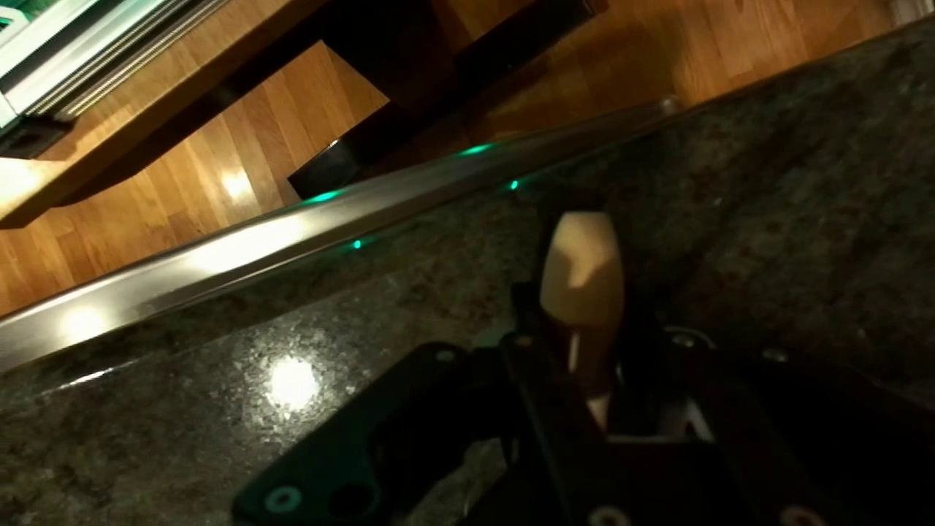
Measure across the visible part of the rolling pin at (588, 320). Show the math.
Real span ≈ 1.9 cm
Edge pixels: (551, 320), (621, 320)
Apparent span = 621 - 551 = 70 px
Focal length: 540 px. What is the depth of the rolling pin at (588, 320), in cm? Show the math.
Distance = focal length × real span / apparent span = 540 × 1.9 / 70 = 14.7 cm
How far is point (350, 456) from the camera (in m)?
0.090
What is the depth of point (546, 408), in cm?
9.5
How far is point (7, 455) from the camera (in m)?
0.208
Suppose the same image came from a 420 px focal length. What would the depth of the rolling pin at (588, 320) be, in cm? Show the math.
Distance = focal length × real span / apparent span = 420 × 1.9 / 70 = 11.4 cm
